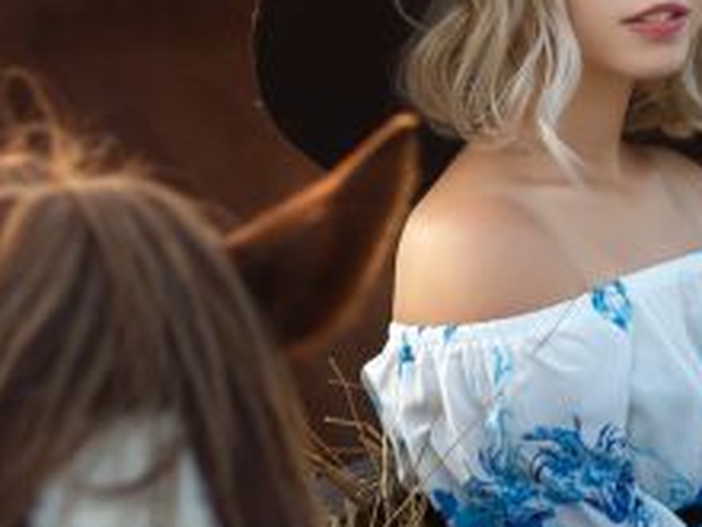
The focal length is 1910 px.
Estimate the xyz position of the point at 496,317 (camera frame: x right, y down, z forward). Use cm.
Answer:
(16, 6, 203)

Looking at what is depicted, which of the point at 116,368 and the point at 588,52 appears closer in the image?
the point at 116,368

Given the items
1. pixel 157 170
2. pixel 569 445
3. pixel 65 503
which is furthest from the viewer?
pixel 157 170

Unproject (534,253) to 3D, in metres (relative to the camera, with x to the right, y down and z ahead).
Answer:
(0.20, -0.01, 2.07)

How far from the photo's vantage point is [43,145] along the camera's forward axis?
290cm

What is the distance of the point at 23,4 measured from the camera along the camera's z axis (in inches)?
115

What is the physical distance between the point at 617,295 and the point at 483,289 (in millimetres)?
144

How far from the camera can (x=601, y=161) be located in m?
2.25

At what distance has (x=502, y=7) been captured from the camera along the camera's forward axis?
2119mm

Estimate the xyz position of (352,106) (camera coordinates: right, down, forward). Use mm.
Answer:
(2, -189, 2315)

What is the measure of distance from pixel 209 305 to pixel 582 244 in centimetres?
84

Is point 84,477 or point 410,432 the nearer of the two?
point 84,477

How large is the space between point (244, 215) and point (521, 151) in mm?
902

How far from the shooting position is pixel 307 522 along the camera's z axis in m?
1.43

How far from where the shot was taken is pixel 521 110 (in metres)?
2.13

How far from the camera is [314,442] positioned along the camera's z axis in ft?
8.46

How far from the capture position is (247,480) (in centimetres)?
133

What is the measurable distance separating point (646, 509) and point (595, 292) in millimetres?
235

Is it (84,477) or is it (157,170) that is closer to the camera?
(84,477)

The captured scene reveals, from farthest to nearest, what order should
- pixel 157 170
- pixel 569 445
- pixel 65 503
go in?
pixel 157 170 > pixel 569 445 > pixel 65 503

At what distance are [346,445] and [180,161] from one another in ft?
1.72

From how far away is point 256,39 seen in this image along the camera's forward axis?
2199 mm

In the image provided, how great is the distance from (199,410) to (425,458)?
0.76 m
